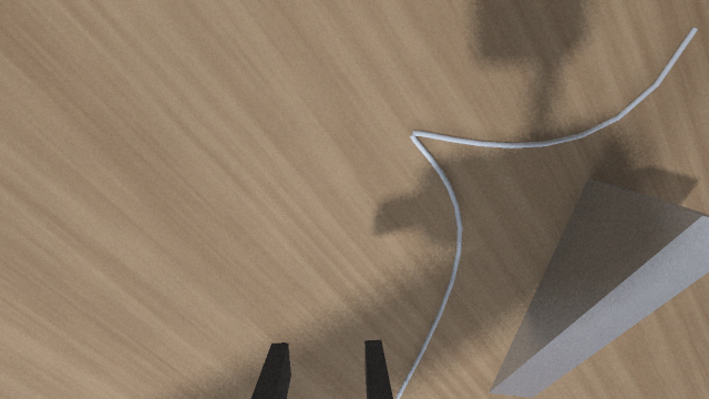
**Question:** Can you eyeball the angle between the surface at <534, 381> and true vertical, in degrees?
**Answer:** 69°

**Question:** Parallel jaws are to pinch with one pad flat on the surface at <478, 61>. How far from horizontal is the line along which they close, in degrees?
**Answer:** 90°

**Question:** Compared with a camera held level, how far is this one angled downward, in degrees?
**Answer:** 70°

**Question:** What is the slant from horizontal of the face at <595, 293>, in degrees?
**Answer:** 90°

